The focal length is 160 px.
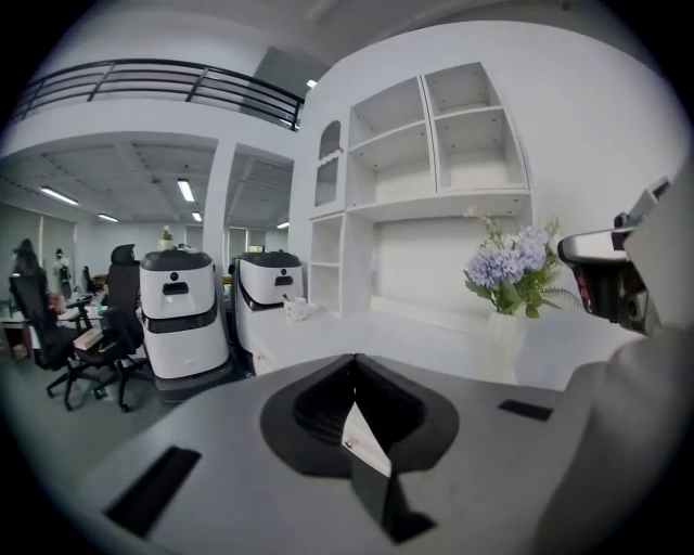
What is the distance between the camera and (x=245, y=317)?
1134mm

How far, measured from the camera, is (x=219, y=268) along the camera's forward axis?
4.516 feet

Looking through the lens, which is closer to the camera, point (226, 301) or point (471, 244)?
point (471, 244)

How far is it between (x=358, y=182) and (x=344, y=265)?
1.401ft

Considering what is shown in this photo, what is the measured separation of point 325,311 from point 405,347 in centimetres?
46.8

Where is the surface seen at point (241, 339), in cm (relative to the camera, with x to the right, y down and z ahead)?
(-89.4, 52.8, 117.0)

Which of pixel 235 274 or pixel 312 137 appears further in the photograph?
pixel 312 137

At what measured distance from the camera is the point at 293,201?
68.03 inches

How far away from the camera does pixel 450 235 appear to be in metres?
0.677

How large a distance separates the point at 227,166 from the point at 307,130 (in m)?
1.009

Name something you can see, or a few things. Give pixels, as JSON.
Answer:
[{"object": "flowers", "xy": [512, 262]}]

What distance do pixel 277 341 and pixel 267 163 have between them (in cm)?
230.8

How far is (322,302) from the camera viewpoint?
960 millimetres

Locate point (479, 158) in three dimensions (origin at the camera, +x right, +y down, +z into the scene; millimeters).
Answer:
(577, -520, 508)

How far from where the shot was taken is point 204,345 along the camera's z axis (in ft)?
2.710

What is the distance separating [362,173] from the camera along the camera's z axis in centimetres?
77.1

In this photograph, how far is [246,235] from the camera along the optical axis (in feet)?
14.657

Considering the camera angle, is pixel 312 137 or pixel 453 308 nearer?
pixel 453 308
